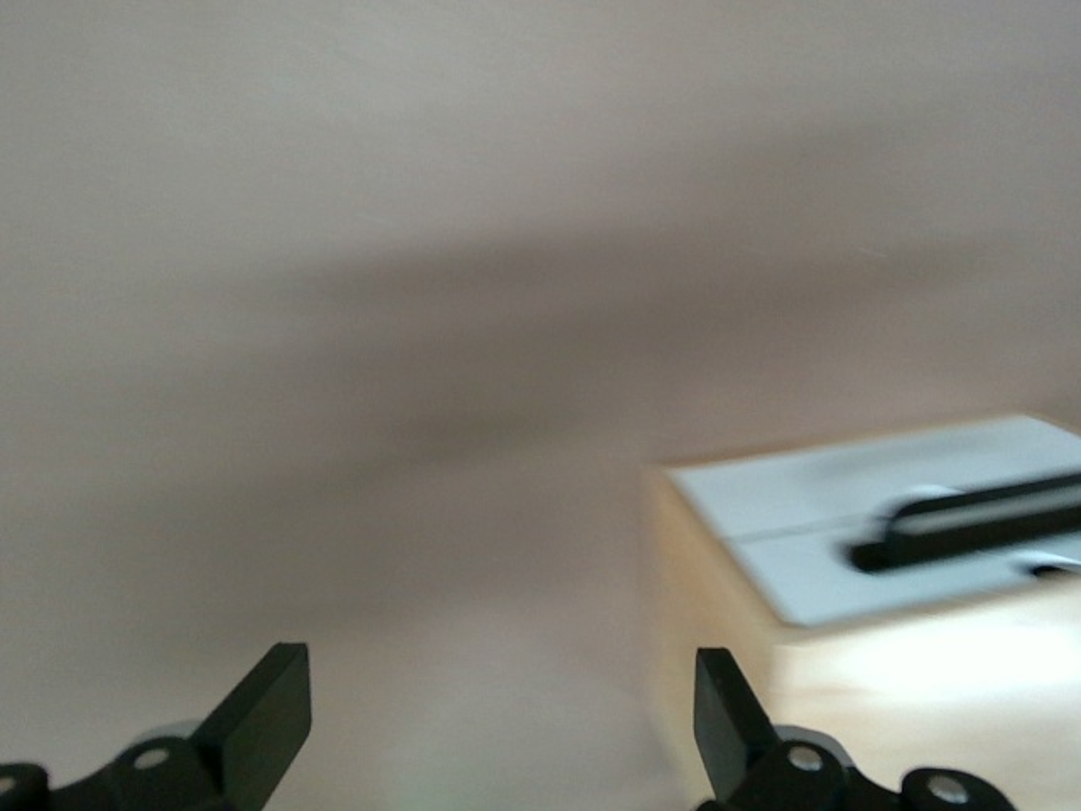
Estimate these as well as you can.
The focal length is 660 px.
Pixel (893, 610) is 7.5 inches above the work surface.
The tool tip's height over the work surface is 12.0 inches.
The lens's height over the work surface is 17.0 inches.
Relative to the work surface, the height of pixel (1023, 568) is 7.1 inches.
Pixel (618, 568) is 0.0 inches above the work surface.
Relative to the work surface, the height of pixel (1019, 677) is 8.1 inches.
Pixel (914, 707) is 8.1 inches above the work surface.
